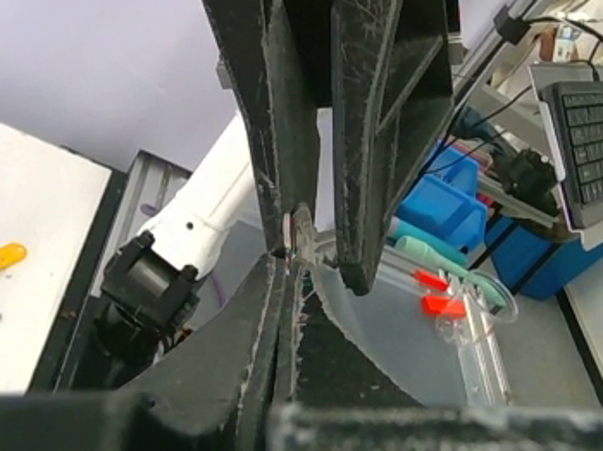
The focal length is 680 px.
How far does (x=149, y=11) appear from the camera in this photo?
761mm

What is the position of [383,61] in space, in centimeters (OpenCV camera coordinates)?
(1.9, -3.8, 15.6)

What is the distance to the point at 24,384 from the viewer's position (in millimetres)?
600

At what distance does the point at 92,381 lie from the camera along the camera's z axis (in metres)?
0.621

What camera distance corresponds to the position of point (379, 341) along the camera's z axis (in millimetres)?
890

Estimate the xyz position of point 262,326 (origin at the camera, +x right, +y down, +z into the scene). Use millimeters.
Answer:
(-6, 15, 103)

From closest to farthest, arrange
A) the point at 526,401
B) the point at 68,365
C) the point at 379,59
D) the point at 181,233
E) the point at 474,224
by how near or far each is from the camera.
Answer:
the point at 379,59 < the point at 181,233 < the point at 68,365 < the point at 474,224 < the point at 526,401

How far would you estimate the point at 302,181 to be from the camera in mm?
166

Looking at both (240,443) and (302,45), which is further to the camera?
(302,45)

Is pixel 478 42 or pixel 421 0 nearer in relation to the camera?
pixel 421 0

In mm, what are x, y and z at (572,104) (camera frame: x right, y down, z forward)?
(272, -122, 668)

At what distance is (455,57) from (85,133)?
2.418ft

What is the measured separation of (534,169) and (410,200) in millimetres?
489

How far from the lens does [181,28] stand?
77.4 cm

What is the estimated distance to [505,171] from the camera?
58.36 inches

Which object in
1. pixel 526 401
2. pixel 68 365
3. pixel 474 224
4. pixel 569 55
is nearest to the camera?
pixel 68 365

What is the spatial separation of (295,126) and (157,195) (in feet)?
2.335

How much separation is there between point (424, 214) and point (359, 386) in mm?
1084

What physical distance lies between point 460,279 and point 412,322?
6.44 inches

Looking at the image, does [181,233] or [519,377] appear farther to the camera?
[519,377]

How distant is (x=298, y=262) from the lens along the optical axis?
14.0 cm

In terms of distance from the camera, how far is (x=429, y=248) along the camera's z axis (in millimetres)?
1088

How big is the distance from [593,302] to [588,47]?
2198 mm
